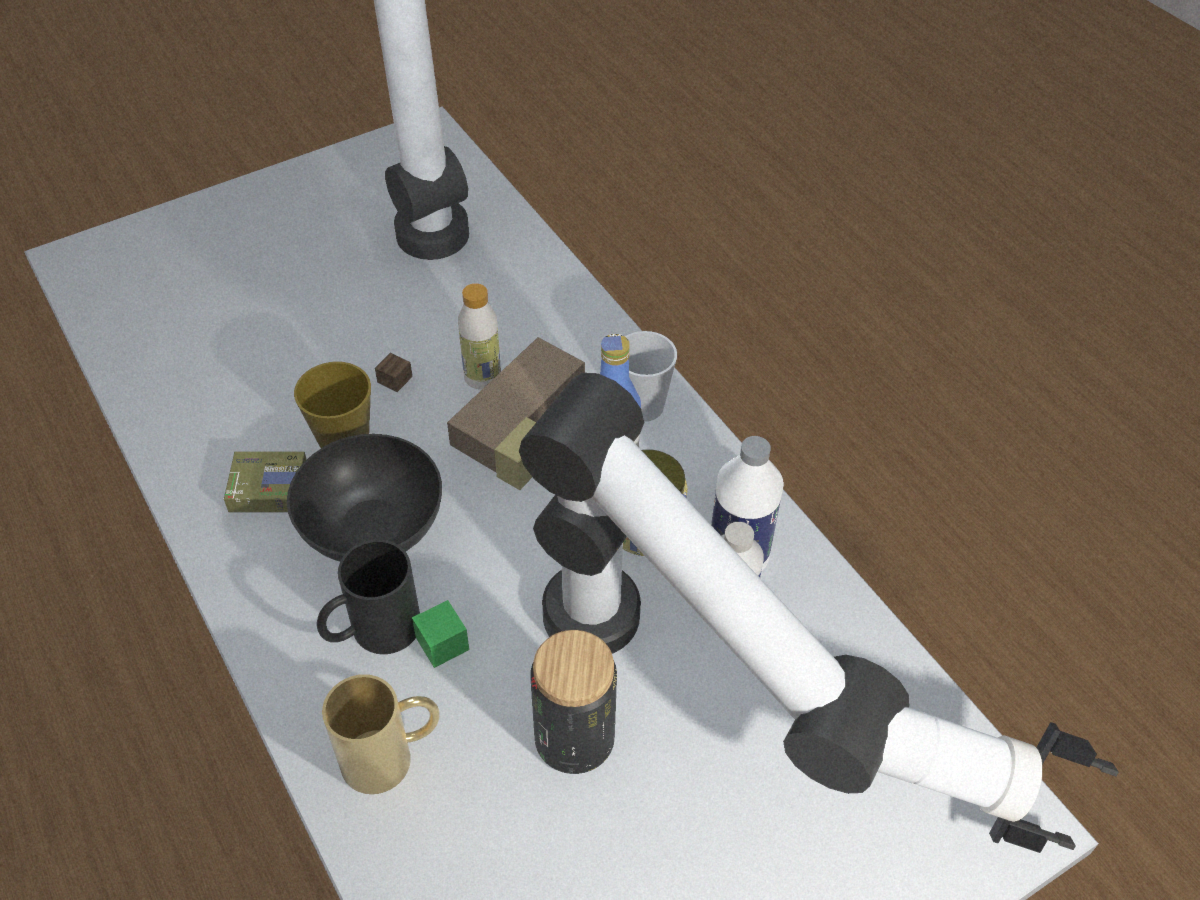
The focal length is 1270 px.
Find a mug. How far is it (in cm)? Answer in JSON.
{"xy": [366, 717], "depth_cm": 126.9}
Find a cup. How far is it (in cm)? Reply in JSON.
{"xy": [650, 361], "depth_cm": 156.0}
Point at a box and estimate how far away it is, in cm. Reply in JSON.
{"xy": [261, 480], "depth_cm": 146.7}
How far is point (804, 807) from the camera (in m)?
1.249
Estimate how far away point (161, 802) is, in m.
2.014
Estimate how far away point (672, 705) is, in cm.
131.9
